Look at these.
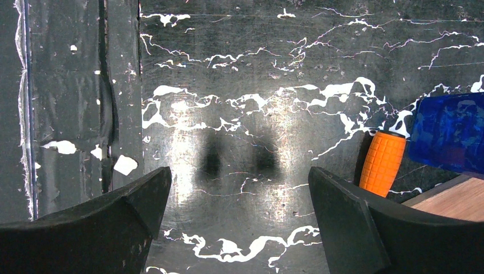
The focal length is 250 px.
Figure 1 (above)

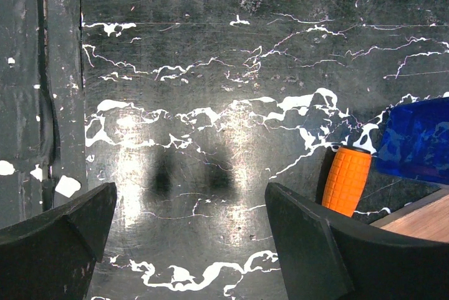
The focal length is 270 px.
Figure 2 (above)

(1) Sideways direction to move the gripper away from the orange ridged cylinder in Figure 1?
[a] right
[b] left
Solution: [b]
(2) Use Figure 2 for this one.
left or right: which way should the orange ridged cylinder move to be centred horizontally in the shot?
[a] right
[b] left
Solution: [b]
